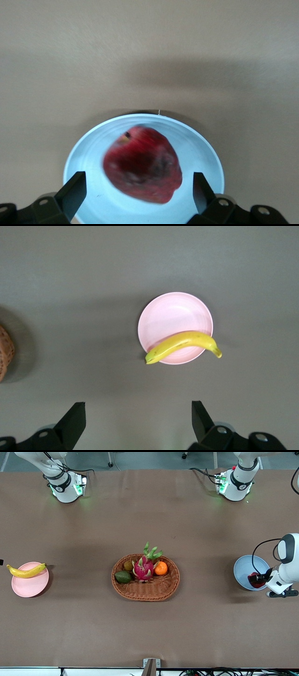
Prompt: In this picture, how far from the camera is the banana at <182, 345>?
Response: In this image, the depth of the banana at <182, 345> is roughly 47 centimetres.

Prompt: What's the distance from my viewpoint to the spot at <203, 336>?
Response: The spot at <203, 336> sits 46 centimetres from the camera.

Prompt: How far is it from the spot at <203, 336> over to the banana at <182, 345>?
Response: The actual distance between the spot at <203, 336> and the banana at <182, 345> is close to 6 centimetres.

Prompt: depth of the spot at <145, 330>
Response: The distance from the camera to the spot at <145, 330> is 49 centimetres.

Prompt: Give an estimate of the distance between the spot at <254, 369> and the spot at <208, 273>.
Response: Taking depth into account, the spot at <254, 369> and the spot at <208, 273> are 31 centimetres apart.

Prompt: Depth reading at the spot at <24, 385>?
Response: The camera sees the spot at <24, 385> at a depth of 57 centimetres.

Prompt: If you stretched a string from the spot at <125, 319> straight to the spot at <104, 403>, how long would it be?
Response: A straight line from the spot at <125, 319> to the spot at <104, 403> would be 28 centimetres long.

Prompt: Is it the case that the spot at <104, 403> is closer to the camera than the spot at <125, 319>? Reply YES or NO.
Response: NO

